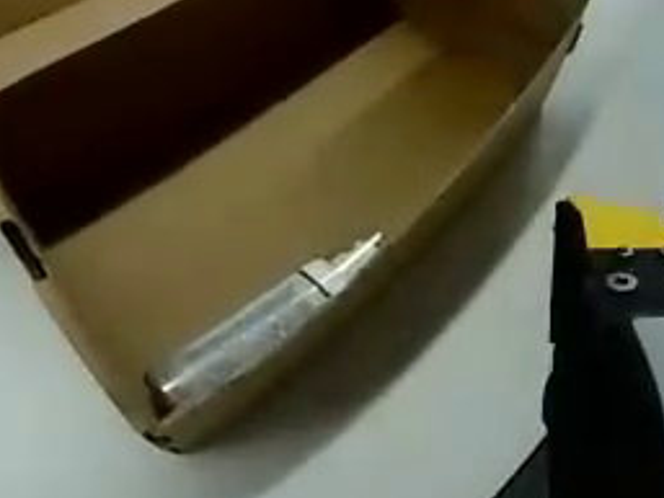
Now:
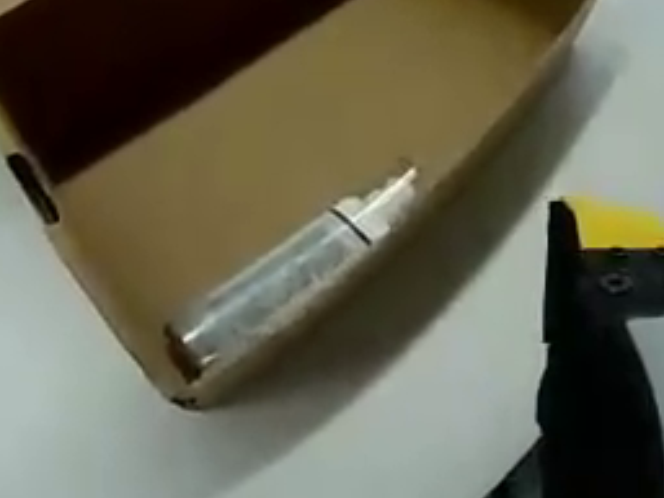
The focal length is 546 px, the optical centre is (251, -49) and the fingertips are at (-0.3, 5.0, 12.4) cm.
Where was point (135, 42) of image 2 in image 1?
[119, 117]
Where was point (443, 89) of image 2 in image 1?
[409, 155]
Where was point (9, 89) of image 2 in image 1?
[1, 161]
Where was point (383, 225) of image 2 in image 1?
[349, 286]
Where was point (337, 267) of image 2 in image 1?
[305, 323]
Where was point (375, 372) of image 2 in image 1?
[345, 420]
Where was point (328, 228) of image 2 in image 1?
[296, 289]
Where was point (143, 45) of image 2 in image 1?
[126, 120]
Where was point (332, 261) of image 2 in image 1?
[300, 319]
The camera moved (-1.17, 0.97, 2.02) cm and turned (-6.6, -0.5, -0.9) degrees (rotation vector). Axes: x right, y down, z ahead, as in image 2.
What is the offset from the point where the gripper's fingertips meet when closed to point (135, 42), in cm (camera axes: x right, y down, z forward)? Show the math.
In image 1: (119, 117)
Lens distortion: too large to triangulate
Estimated depth ≈ 25.2 cm
Right of the camera ≈ -5.5 cm
Down from the camera ≈ 4.3 cm
From the fingertips = (right, down, depth) − fingertips = (-5.5, 4.3, 25.2) − (-0.3, 5.0, 12.4) = (-5.2, -0.7, 12.8) cm
Between the fingers? no
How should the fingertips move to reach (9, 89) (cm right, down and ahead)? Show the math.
In image 1: (1, 161)
Lens distortion: too large to triangulate
Estimated depth ≈ 21.3 cm
Right of the camera ≈ -10.4 cm
Down from the camera ≈ 5.9 cm
From the fingertips = (right, down, depth) − fingertips = (-10.4, 5.9, 21.3) − (-0.3, 5.0, 12.4) = (-10.1, 0.9, 8.9) cm
Between the fingers? no
